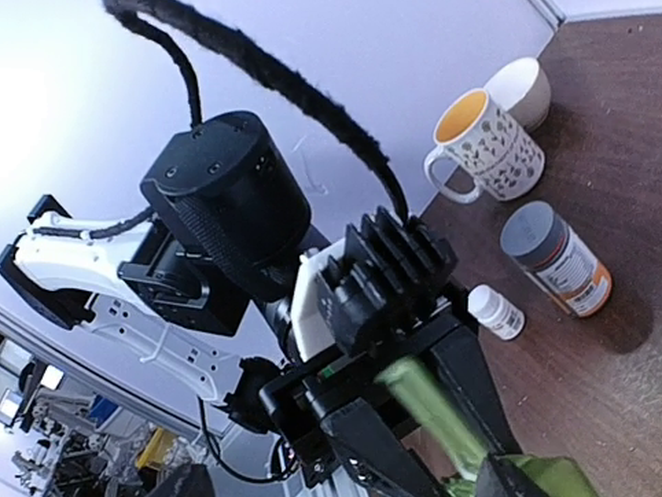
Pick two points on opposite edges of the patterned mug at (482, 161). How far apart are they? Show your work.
True span ≈ 13.3 cm
Edges: (441, 118), (516, 197)
Apparent span = √((516 − 441)² + (197 − 118)²) = 109 px
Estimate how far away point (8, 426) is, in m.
3.224
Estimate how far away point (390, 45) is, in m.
0.692
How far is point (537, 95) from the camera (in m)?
0.544
